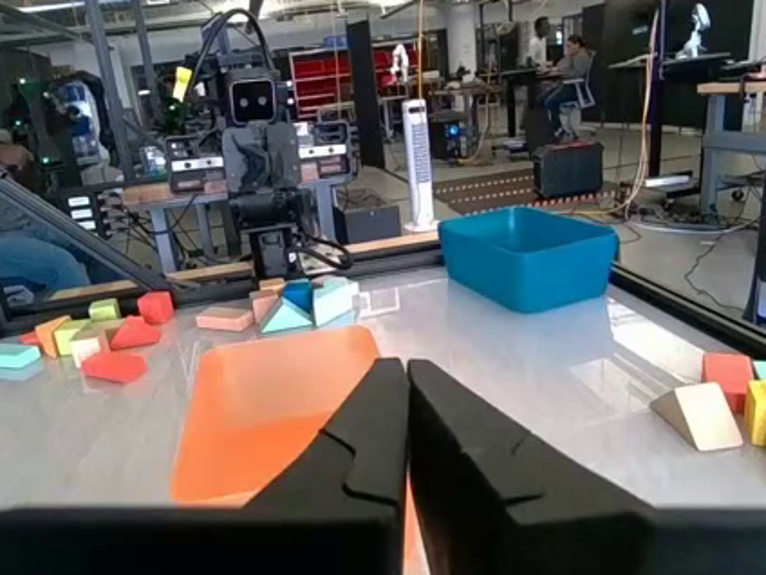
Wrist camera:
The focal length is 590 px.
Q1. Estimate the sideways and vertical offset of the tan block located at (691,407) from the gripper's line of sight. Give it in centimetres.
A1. 21.5 centimeters to the right, then 14.5 centimeters down

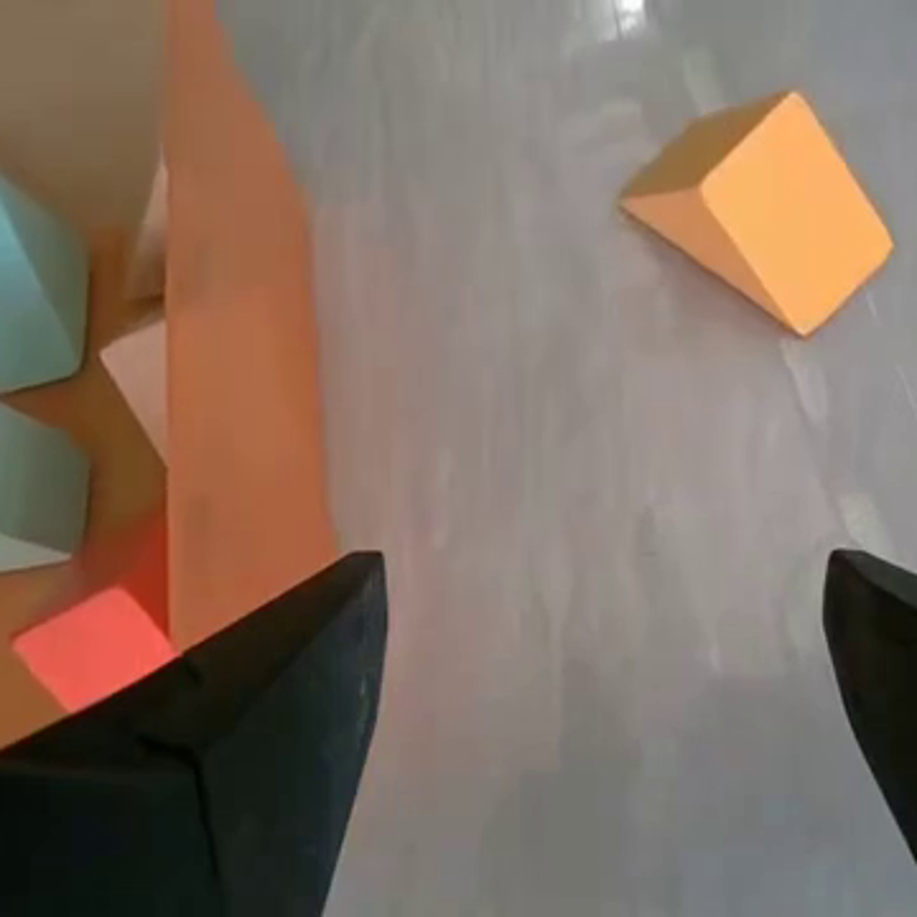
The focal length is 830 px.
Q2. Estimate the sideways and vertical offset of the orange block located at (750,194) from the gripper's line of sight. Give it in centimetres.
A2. 3.7 centimeters to the right, then 4.7 centimeters up

